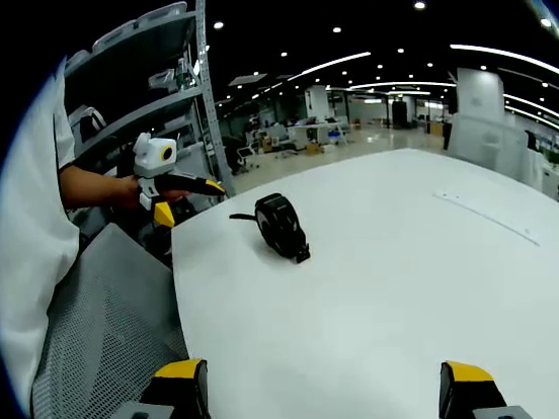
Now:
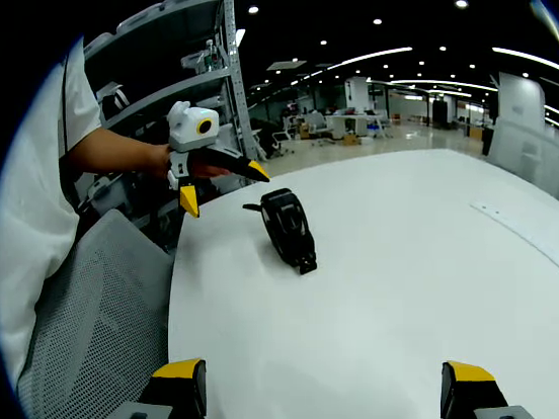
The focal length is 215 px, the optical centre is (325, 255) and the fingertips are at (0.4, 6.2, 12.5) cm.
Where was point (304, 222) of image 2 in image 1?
[295, 219]
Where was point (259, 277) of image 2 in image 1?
[261, 270]
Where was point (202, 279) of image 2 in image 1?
[205, 281]
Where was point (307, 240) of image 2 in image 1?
[298, 235]
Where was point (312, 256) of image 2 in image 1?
[305, 247]
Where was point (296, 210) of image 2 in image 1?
[289, 209]
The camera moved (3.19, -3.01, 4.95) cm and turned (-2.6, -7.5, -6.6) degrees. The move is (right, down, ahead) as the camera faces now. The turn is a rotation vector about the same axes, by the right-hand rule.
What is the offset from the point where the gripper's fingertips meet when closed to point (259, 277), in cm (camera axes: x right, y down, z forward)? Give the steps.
In image 1: (261, 270)
Lens distortion: small
With the camera's turn undone = (261, 270) rotated by (2.6, 7.5, 6.6) degrees = (290, 254)
Parallax in x = 290 - 259 = 31 px
Pixels from centre = 290 - 325 = -35 px
Depth = (focal length × move right - pixels from centre × move ahead) / parallax = (215 × 3.19 - (-35) × 4.95) / 31 = (685.85 - (-173.25)) / 31 = 859.1 / 31 = 27.7 cm
Right of the camera ≈ -8.8 cm
Down from the camera ≈ 2.9 cm
From the fingertips = (right, down, depth) - fingertips = (-8.8, 2.9, 27.7) - (0.4, 6.2, 12.5) = (-9.2, -3.3, 15.2) cm
Would the fingertips close on that exact spot? no
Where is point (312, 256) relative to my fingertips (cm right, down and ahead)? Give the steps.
In image 1: (305, 247)
Lens distortion: small
With the camera's turn undone = (305, 247) rotated by (2.6, 7.5, 6.6) degrees = (335, 237)
Parallax in x = 335 - 312 = 23 px
Pixels from centre = 335 - 325 = 10 px
Depth = (focal length × move right - pixels from centre × move ahead) / parallax = (215 × 3.19 - 10 × 4.95) / 23 = (685.85 - 49.5) / 23 = 636.35 / 23 = 27.7 cm
Right of the camera = (x - centre x) × depth / focal length = (312 - 325) × 27.7 / 215 = -1.7 cm
Down from the camera = (y - centre y) × depth / focal length = (256 - 255) × 27.7 / 215 = 0.1 cm
From the fingertips = (right, down, depth) - fingertips = (-1.7, 0.1, 27.7) - (0.4, 6.2, 12.5) = (-2.1, -6.1, 15.2) cm
Would the fingertips close on that exact spot? no
